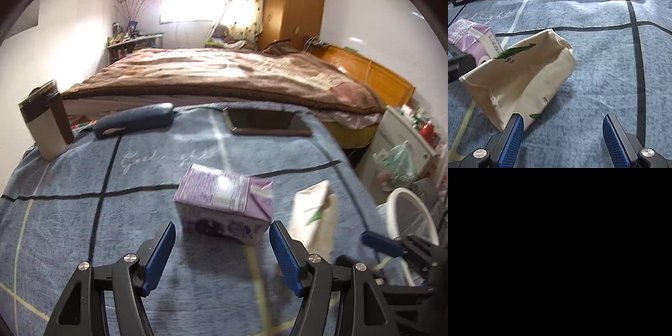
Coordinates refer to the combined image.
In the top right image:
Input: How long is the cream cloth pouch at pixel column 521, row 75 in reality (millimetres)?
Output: 88 millimetres.
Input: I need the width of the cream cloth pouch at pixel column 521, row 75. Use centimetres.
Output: 5.3 centimetres.
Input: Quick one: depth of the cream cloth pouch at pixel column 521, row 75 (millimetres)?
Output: 144 millimetres.
